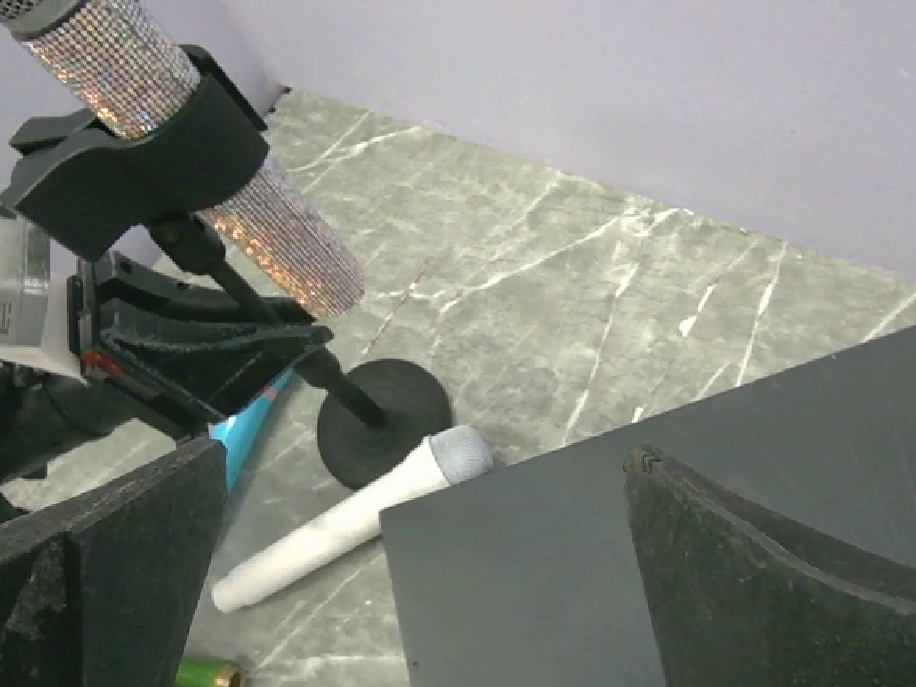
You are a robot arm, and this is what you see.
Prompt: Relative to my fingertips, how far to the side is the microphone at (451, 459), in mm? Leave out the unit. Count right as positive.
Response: +8

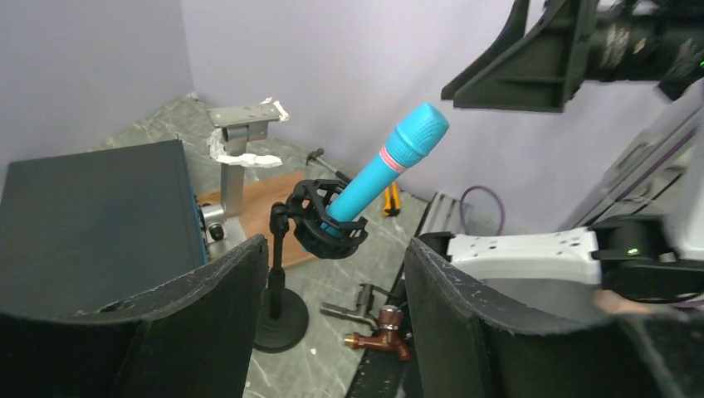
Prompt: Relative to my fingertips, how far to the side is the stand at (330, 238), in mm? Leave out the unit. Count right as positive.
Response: -17

